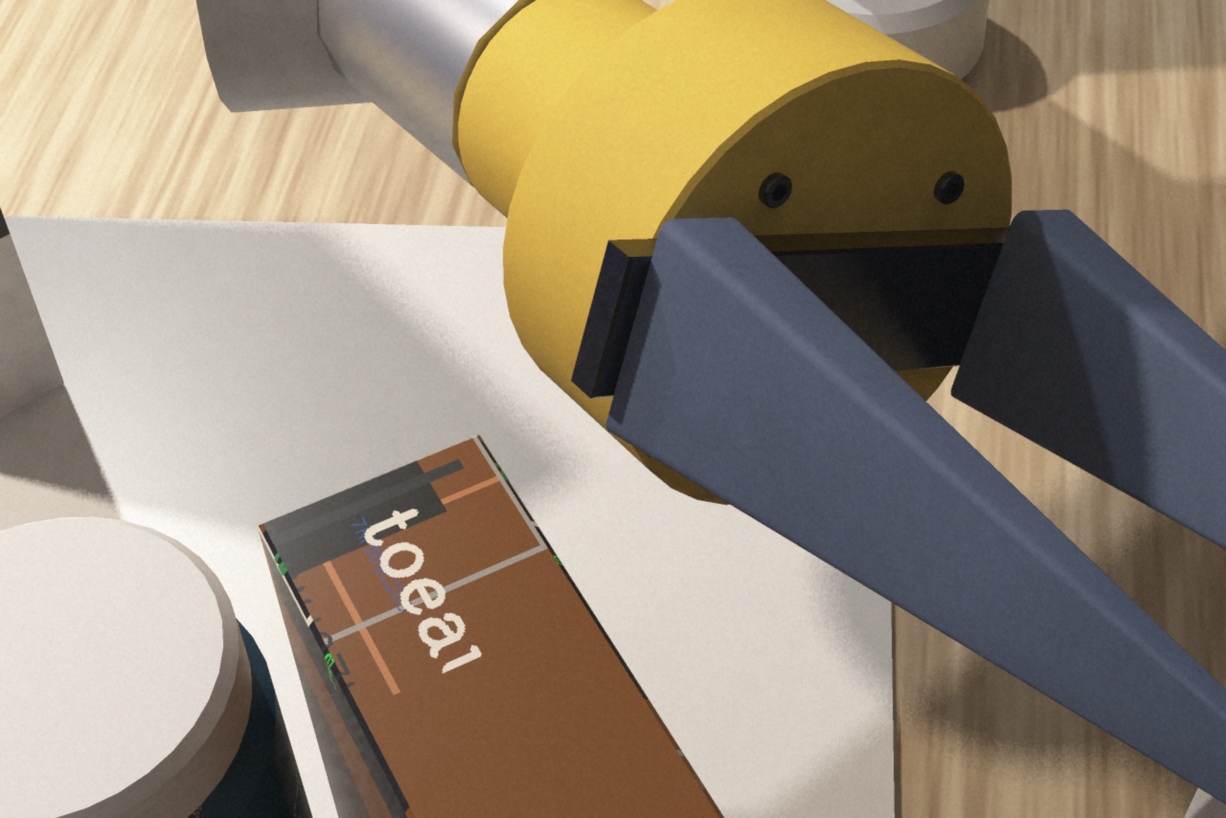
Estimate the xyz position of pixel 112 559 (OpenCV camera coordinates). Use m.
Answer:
(-0.077, 0.023, 0.311)

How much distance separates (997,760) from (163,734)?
0.747ft

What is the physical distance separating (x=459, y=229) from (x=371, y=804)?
30.3cm

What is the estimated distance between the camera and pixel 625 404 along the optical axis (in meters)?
0.27

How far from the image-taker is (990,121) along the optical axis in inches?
11.70

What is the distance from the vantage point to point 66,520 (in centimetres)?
31.7

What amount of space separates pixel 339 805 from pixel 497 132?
0.382 feet

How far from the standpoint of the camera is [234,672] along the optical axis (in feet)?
0.98

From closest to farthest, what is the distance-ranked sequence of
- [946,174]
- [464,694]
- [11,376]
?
[464,694], [946,174], [11,376]

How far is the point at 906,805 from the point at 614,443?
0.12 metres

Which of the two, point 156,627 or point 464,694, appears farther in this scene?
point 156,627

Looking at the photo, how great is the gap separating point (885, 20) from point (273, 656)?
0.25 meters

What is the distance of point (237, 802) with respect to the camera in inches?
11.94

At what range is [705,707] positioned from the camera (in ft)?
1.53

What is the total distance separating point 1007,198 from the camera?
308 mm

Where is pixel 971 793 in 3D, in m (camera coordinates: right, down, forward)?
(0.080, 0.086, 0.451)

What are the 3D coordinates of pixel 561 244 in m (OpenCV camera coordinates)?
(-0.007, -0.023, 0.287)

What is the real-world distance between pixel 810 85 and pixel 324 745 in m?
0.13

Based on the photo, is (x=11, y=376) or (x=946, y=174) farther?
(x=11, y=376)

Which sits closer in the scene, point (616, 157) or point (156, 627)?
point (616, 157)

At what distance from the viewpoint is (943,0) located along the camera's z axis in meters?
0.58

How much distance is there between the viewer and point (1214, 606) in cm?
48.2

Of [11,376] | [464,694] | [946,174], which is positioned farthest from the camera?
[11,376]
